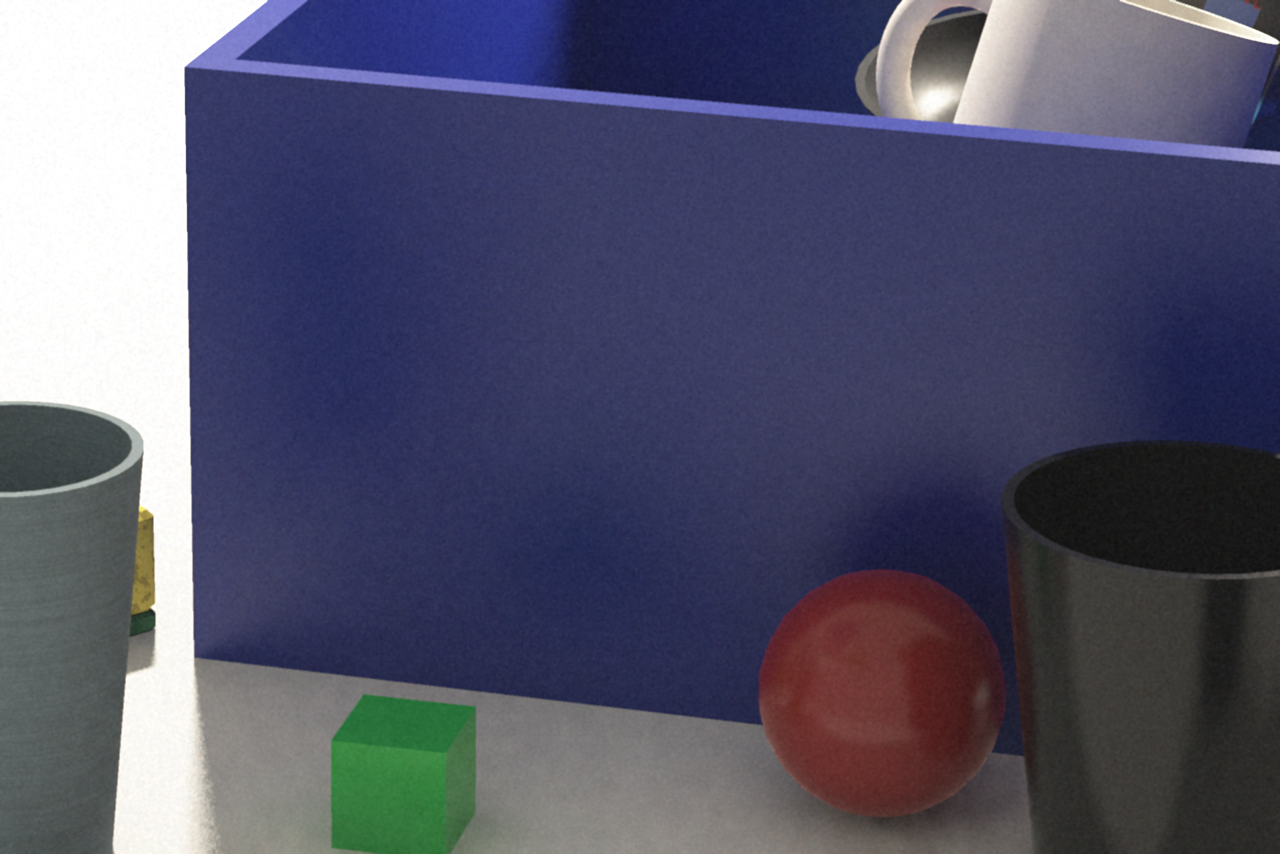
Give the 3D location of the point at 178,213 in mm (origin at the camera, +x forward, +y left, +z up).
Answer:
(1670, 165, 76)

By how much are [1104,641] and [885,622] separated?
0.304ft

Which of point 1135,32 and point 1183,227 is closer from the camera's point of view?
point 1183,227

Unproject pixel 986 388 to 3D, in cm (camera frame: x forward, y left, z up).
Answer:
(121.2, -9.0, 1.0)

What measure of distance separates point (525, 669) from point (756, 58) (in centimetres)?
39.5

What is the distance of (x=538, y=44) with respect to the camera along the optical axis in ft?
5.094

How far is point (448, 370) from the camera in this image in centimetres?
124.8

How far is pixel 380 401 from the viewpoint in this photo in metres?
1.256

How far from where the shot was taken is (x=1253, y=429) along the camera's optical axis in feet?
3.930

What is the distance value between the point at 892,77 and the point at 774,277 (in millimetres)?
166

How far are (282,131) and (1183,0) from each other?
310 millimetres

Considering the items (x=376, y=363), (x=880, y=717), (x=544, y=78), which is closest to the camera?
(x=880, y=717)

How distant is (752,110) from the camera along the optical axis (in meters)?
1.209

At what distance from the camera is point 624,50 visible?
5.320ft

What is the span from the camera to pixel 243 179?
1.244 m

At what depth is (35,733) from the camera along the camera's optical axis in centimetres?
114.2

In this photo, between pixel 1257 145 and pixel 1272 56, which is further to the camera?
pixel 1257 145
